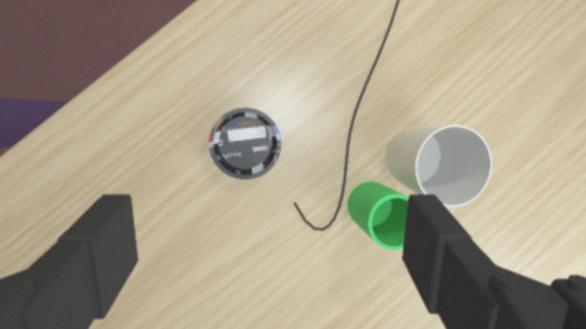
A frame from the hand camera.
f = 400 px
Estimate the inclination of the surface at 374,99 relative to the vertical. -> 90 degrees
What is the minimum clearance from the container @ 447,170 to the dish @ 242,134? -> 4.9 inches
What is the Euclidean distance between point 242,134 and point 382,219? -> 7.5 inches
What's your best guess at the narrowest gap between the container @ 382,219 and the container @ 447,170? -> 0.4 inches
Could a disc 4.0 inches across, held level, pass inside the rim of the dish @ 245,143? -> nope
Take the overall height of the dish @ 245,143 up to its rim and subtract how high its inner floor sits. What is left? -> 0.6 inches
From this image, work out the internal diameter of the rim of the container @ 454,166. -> 3.0 inches
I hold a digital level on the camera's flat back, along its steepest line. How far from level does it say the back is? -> 11 degrees
